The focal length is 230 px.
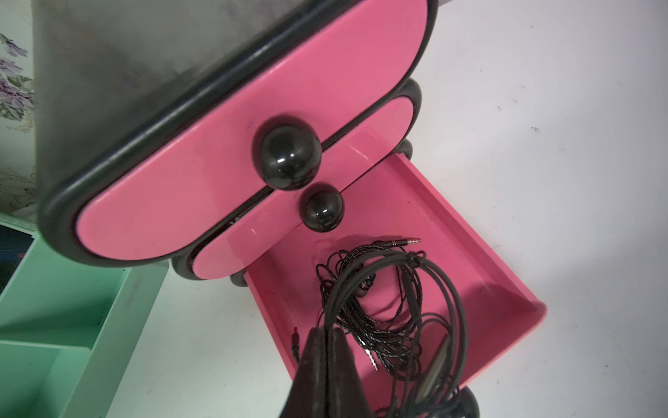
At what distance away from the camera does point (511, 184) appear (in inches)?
8.76

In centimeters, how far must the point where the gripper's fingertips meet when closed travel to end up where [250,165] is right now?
8.0

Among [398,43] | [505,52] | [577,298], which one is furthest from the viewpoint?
[505,52]

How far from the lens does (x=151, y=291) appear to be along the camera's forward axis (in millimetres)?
258

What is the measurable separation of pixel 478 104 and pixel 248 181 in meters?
0.266

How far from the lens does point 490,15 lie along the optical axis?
11.73 inches

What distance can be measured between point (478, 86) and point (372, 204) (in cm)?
18.2

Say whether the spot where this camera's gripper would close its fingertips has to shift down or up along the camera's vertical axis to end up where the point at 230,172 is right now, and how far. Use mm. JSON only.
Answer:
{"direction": "up", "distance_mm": 65}

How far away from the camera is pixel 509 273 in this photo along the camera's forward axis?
16.3 centimetres

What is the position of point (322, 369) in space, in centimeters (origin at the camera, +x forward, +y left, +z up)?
(7.1, 0.2, -4.6)

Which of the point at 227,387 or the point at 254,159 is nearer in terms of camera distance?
the point at 254,159

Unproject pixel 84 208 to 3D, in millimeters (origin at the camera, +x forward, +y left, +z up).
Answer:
(83, 87, -1)

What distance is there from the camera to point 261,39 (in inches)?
3.20

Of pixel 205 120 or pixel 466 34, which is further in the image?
pixel 466 34

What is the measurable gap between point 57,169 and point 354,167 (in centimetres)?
13.9

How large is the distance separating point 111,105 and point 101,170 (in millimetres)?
24

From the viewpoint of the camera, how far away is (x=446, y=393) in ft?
0.491

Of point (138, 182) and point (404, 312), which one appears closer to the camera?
point (138, 182)

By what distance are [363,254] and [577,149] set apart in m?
0.222

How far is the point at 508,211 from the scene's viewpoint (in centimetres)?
21.5

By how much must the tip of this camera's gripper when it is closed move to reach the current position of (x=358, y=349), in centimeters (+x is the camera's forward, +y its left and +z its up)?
(10.1, -2.4, -6.2)

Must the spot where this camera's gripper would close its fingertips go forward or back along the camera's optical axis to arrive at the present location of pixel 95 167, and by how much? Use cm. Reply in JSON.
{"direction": "back", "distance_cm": 1.7}

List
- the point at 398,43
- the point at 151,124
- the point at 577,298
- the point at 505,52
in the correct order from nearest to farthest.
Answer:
1. the point at 151,124
2. the point at 398,43
3. the point at 577,298
4. the point at 505,52

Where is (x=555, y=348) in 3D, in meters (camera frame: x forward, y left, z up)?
(0.176, -0.170, -0.100)

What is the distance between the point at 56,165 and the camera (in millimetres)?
79

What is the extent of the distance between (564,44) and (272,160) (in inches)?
14.33

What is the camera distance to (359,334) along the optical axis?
192 mm
